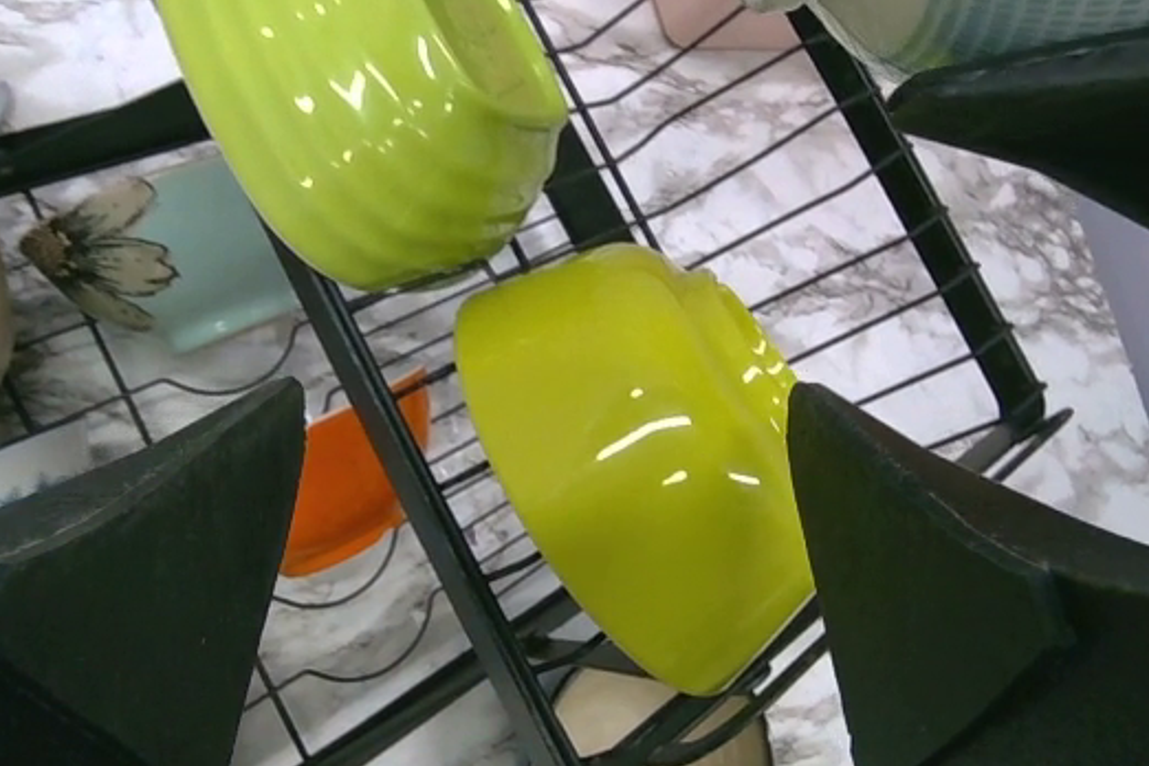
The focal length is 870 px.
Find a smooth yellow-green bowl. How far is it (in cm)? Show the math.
Location: (624, 381)
Edges: (557, 266), (765, 644)
Size in pixels = √((765 - 557)² + (644 - 266)²) = 431 px
Physical size ≈ 9.5 cm
Depth = focal length · physical size / size in pixels = 870 · 9.5 / 431 = 19.2 cm
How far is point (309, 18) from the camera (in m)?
0.18
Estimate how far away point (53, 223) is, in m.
0.31
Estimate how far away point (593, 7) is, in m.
0.58
